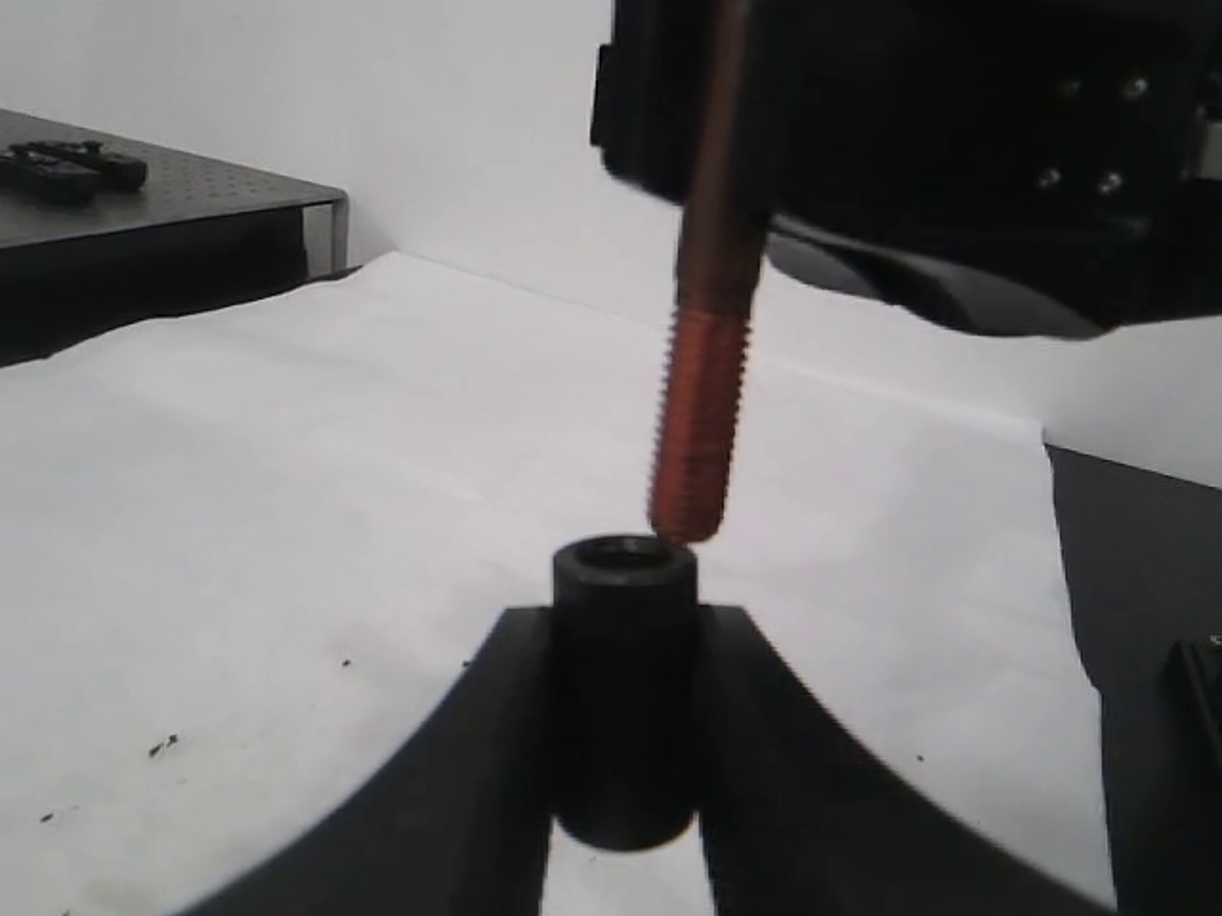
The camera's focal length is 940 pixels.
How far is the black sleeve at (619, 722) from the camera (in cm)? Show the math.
Actual size: about 3.6 cm
Opposite edges: (616, 852), (625, 535)
Size in pixels = sqrt((625 - 616)^2 + (852 - 535)^2) = 317 px
Depth = focal length * actual size / size in pixels = 940 * 3.6 / 317 = 10.7 cm
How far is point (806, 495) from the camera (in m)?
0.544
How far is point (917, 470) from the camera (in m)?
0.604
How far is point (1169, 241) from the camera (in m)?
0.137
